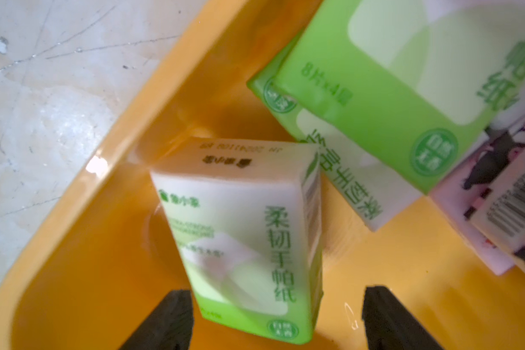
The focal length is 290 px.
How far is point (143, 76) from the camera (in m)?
0.13
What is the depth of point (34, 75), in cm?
12.5
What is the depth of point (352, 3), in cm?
6.8
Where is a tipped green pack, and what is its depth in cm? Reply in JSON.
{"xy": [252, 247], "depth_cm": 9.3}
